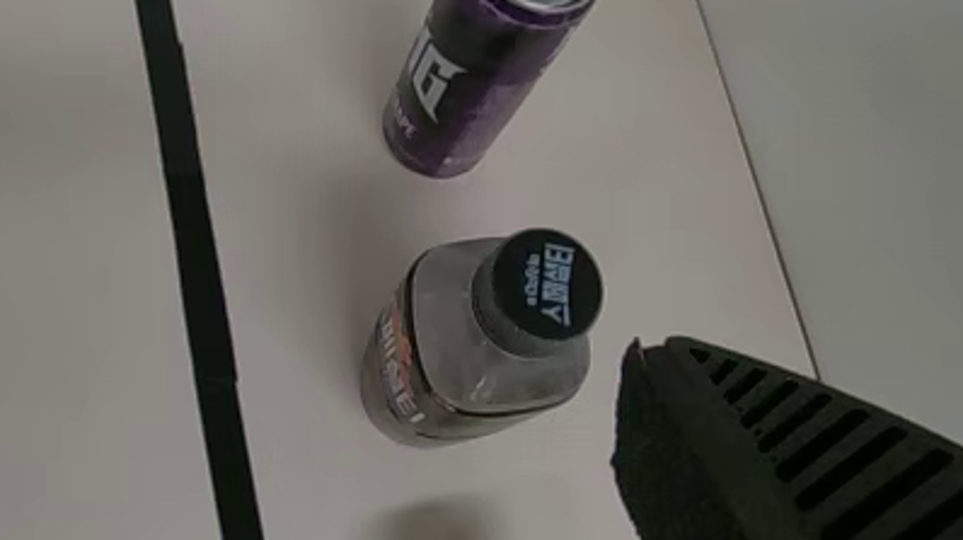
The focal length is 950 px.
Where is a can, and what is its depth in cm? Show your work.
Pixel: (487, 49)
Opposite edges: (432, 6), (548, 65)
Apparent span = sqrt((548 - 432)**2 + (65 - 6)**2) = 130 px
True span ~ 5.3 cm
Distance = focal length * true span / apparent span = 950 * 5.3 / 130 = 38.7 cm
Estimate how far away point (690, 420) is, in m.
0.09
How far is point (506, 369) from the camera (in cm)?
32.7
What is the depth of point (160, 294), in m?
0.45
